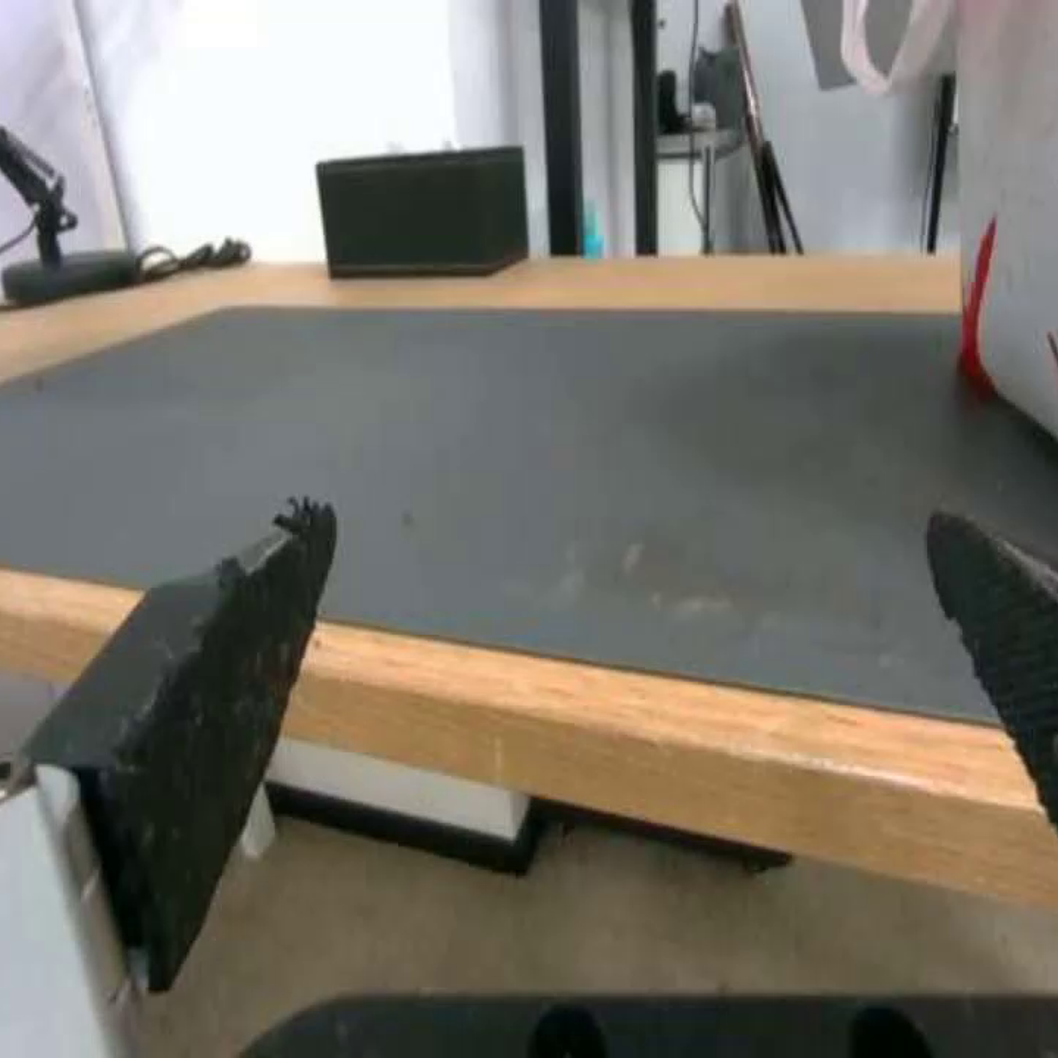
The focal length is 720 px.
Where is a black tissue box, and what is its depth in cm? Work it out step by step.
Position in the image: (406, 215)
Edges: (323, 223), (525, 208)
Size in the image = sqrt((525 - 323)^2 + (223 - 208)^2) = 203 px
True size ≈ 22.7 cm
Distance = focal length * true size / size in the image = 720 * 22.7 / 203 = 80.5 cm
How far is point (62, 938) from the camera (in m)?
0.062
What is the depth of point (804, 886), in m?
1.143
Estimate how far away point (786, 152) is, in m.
2.868
